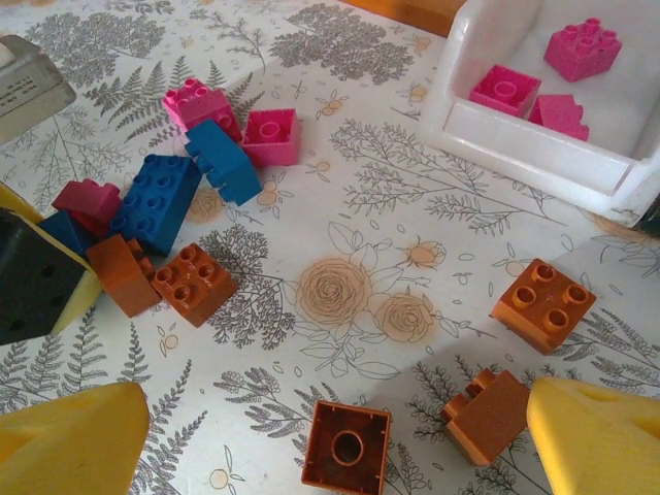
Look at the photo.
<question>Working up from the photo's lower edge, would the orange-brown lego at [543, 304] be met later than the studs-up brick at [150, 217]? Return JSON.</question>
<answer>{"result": "no"}</answer>
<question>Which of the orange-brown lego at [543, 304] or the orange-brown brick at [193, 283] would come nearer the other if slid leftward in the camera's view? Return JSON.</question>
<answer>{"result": "the orange-brown lego"}</answer>
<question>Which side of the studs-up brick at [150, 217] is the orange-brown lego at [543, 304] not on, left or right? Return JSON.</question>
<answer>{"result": "left"}</answer>
